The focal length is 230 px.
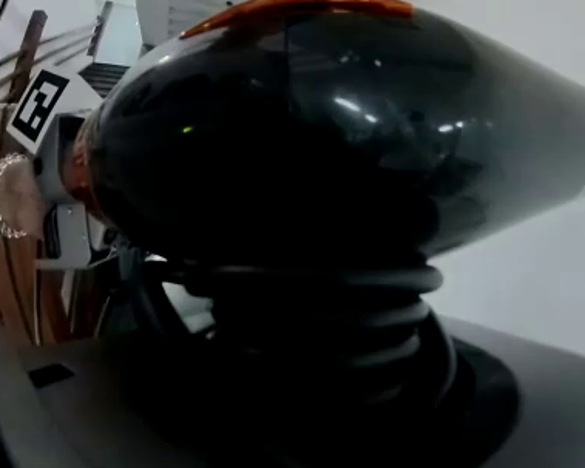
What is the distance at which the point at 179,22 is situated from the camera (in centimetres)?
165.5

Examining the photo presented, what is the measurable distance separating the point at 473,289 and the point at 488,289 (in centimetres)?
5.2

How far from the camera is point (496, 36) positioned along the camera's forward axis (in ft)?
1.309

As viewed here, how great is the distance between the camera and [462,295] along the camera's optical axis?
0.645 metres

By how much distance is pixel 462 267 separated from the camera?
2.104 ft

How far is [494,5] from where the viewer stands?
359 millimetres

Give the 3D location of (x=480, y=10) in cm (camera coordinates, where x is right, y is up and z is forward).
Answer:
(62.6, 75.9, 40.7)

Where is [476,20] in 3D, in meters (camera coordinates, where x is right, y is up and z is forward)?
(0.612, 0.721, 0.436)

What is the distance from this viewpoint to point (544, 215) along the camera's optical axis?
40.5 cm

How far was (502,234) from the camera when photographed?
51.7 cm

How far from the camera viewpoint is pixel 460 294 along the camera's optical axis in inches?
25.57

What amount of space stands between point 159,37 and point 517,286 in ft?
10.375

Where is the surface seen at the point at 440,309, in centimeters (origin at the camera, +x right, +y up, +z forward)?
(50.8, -28.7, 71.8)

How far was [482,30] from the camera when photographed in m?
0.431
